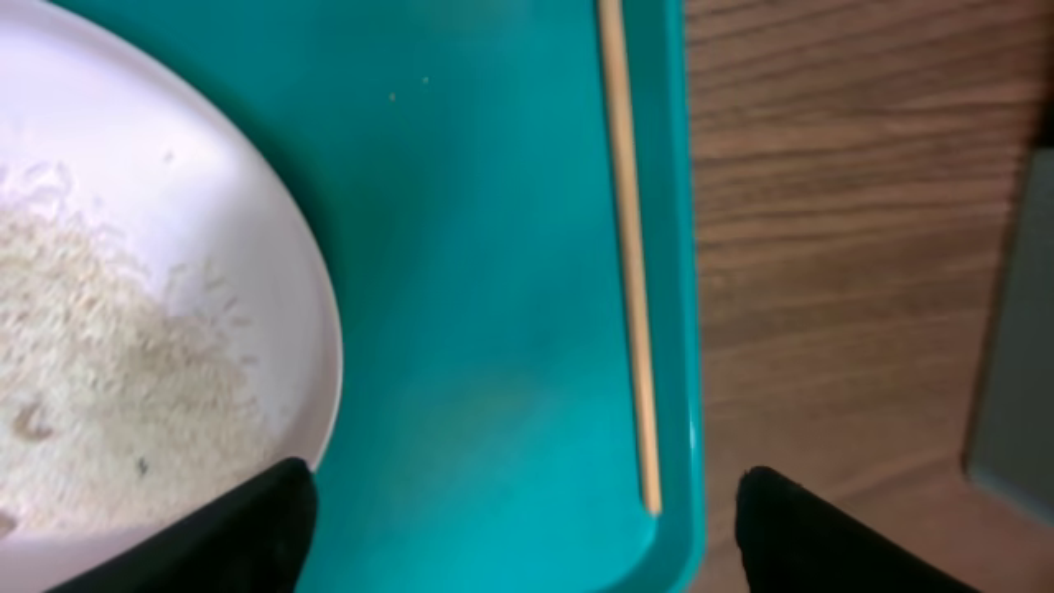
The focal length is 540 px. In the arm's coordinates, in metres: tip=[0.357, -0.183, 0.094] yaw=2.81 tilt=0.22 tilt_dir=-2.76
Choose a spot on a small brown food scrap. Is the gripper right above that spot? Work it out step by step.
Small brown food scrap: at (35, 430)
Where the gripper would land: (476, 300)
Error right in the picture: about -0.149 m
Error up in the picture: about -0.035 m
Picture right, in the arm's axes = (cos(yaw), sin(yaw)) = (cos(2.81), sin(2.81)) = (-0.946, 0.326)
Picture up, in the arm's axes = (-sin(yaw), cos(yaw)) = (-0.326, -0.946)
Move = error right * picture right + error up * picture up = -0.149 * (-0.946, 0.326) + (-0.035) * (-0.326, -0.946) = (0.152, -0.015) m
New position = tip + move = (0.357, -0.183) + (0.152, -0.015) = (0.509, -0.198) m
Distance to move = sqrt(0.152^2 + (-0.015)^2) = 0.153 m
Lined up (within 0.02 m)? 0.153 >= 0.02, so no
